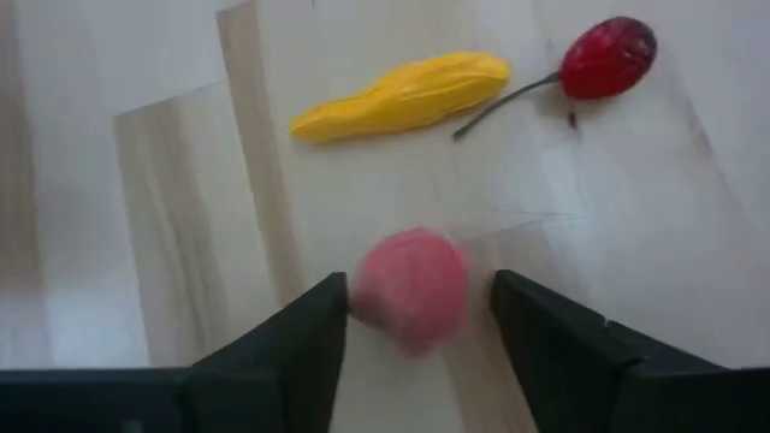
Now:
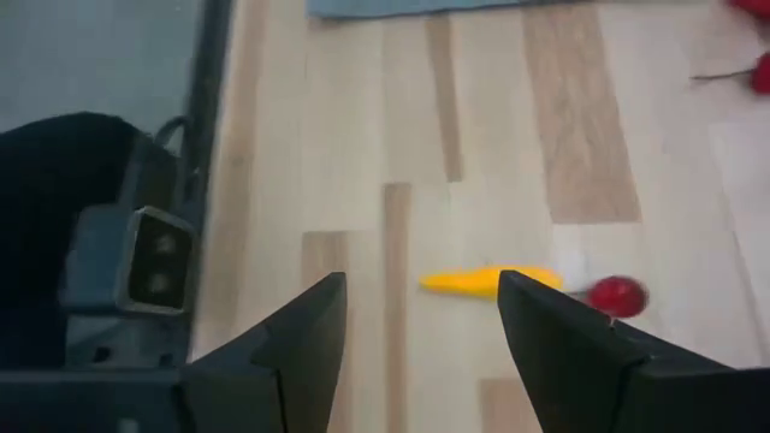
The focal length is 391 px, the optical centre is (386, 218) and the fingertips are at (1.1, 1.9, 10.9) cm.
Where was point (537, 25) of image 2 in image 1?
out of view
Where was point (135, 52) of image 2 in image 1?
out of view
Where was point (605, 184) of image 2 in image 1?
out of view
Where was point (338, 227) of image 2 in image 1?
[162, 97]
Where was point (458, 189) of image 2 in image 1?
out of view
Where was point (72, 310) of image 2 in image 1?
out of view
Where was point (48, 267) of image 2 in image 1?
out of view
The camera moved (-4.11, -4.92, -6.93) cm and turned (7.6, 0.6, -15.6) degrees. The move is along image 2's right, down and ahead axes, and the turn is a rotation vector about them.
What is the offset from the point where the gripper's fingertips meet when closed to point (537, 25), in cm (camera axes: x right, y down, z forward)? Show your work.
In image 1: out of view, so can't triangulate
Estimated depth: about 23.7 cm
Right of the camera = (x - centre x) * depth / focal length = (537 - 386) * 23.7 / 391 = 9.2 cm
Down from the camera = (y - centre y) * depth / focal length = (25 - 218) * 23.7 / 391 = -11.7 cm
Offset = (right, down, depth) - fingertips = (9.2, -11.7, 23.7) - (1.1, 1.9, 10.9) = (8.1, -13.6, 12.8) cm
Between the fingers? no
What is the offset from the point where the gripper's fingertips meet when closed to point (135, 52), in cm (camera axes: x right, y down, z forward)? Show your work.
In image 1: out of view, so can't triangulate
Estimated depth: about 25.0 cm
Right of the camera: about -16.3 cm
Down from the camera: about -10.8 cm
Offset = (right, down, depth) - fingertips = (-16.3, -10.8, 25.0) - (1.1, 1.9, 10.9) = (-17.4, -12.7, 14.1) cm
Between the fingers? no
